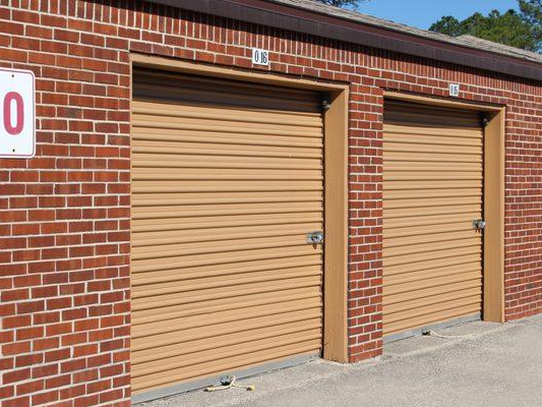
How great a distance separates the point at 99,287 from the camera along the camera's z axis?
544 centimetres

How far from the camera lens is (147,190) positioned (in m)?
6.14

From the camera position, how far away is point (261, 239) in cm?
705

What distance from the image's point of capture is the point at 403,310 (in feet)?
28.2

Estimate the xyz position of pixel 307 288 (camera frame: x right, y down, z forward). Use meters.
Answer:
(0.35, 0.80, 7.47)

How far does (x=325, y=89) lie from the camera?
7348 mm

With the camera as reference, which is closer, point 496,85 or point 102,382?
point 102,382

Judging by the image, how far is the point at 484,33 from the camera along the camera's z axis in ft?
147

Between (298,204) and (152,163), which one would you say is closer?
(152,163)

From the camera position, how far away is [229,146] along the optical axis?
266 inches

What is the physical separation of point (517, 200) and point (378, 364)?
3.50 metres

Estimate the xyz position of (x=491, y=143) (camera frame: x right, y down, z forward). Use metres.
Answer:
(2.70, -0.73, 9.70)

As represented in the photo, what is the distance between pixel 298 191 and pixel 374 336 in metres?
1.64

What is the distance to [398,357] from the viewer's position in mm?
7742

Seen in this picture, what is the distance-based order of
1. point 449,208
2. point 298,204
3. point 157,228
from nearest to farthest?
point 157,228 < point 298,204 < point 449,208

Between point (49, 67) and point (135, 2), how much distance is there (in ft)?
2.92

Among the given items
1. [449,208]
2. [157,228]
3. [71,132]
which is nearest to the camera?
[71,132]

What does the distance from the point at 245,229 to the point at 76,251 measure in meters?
1.95

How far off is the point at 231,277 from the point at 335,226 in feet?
4.06

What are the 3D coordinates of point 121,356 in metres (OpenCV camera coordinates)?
(-1.06, 1.09, 5.58)

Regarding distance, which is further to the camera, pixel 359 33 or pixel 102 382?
pixel 359 33

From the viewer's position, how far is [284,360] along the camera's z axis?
726 cm

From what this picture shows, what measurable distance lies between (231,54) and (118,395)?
9.18ft
